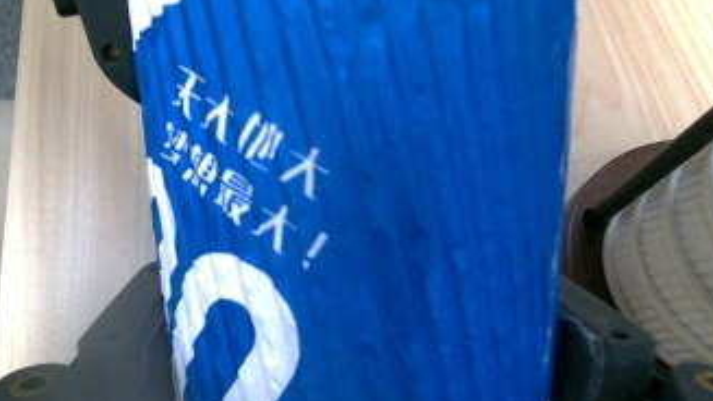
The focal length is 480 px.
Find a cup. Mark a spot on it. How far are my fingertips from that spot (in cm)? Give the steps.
Where the fingertips would meet: at (335, 283), depth ≈ 11.2 cm
Cup: at (358, 214), depth ≈ 5.5 cm
Forward = object depth - fingertip depth = 5.5 - 11.2 = -5.7 cm
Right of the fingertips ≈ -0.2 cm
Down from the fingertips ≈ -1.1 cm
Distance = √(forward² + right² + down²) = √((-5.7)² + (-0.2)² + (-1.1)²) = 5.8 cm
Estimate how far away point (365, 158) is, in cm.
5.4
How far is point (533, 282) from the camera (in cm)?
6.0
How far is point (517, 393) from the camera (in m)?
0.06
